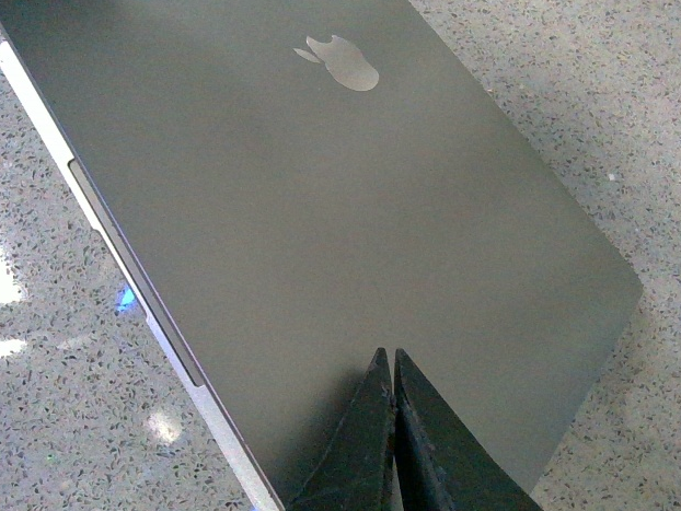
Do you think the point at (481, 279) or the point at (343, 421) is closer to the camera? The point at (343, 421).
From the camera, how far is the point at (410, 163)? 149mm.
Camera-to-point at (4, 109) range? 238mm.
What's the distance between the point at (410, 163) and the point at (343, 421)? 99mm.
